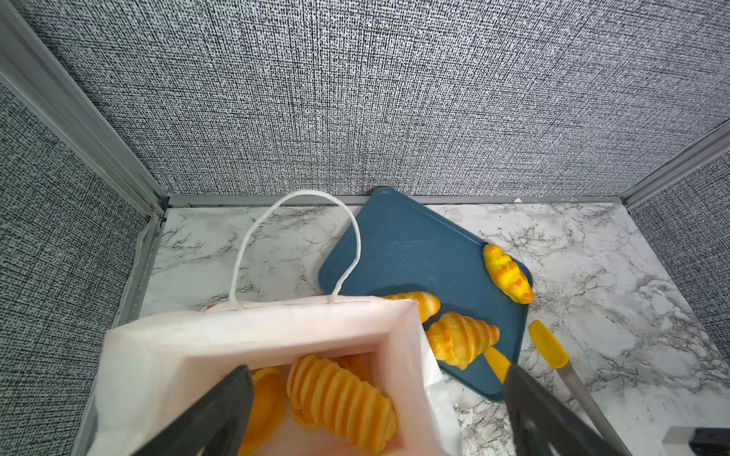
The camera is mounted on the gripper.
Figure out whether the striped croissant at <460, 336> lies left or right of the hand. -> Right!
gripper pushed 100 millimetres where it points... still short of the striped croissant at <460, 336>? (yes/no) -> yes
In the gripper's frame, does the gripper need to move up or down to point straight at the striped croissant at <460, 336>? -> Down.
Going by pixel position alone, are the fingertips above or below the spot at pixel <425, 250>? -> Below.
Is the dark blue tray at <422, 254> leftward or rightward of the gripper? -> Right.
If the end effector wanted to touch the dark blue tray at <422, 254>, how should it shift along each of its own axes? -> Right by 103 millimetres / down by 181 millimetres / forward by 372 millimetres.
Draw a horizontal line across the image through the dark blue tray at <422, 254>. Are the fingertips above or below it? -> Below.
